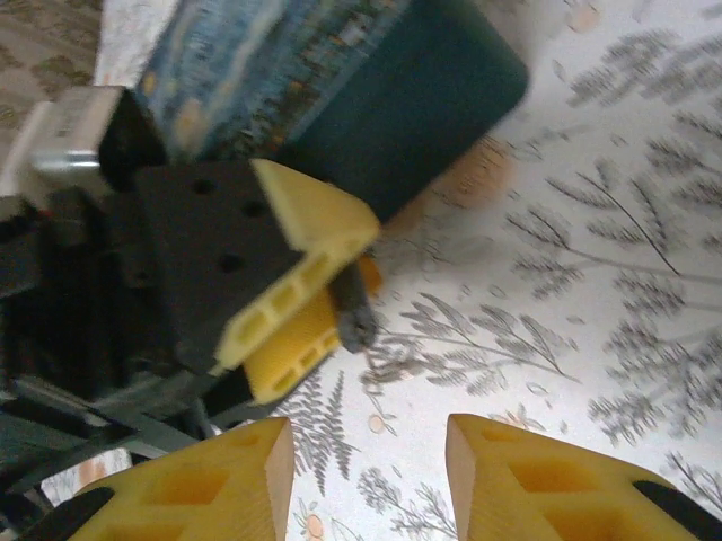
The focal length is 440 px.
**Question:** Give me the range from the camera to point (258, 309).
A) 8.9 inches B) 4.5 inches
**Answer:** B

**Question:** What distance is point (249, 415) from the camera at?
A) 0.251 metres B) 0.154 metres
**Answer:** B

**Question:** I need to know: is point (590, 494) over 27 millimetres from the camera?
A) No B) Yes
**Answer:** B

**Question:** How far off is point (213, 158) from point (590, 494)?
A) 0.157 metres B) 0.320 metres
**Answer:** A

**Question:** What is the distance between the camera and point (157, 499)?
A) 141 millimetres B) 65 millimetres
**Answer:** B

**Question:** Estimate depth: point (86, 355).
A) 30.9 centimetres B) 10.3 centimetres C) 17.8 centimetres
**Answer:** B

